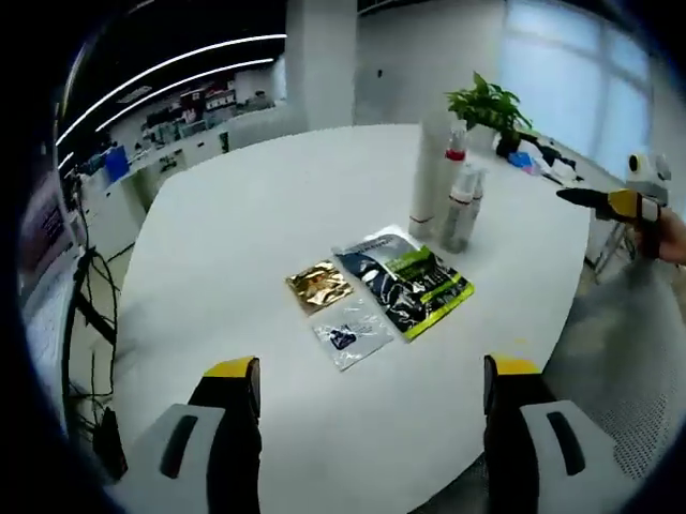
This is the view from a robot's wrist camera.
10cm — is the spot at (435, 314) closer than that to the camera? No.
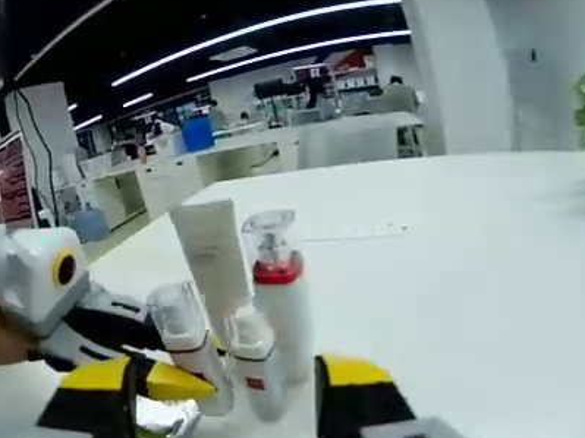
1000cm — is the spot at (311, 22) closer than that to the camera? Yes.
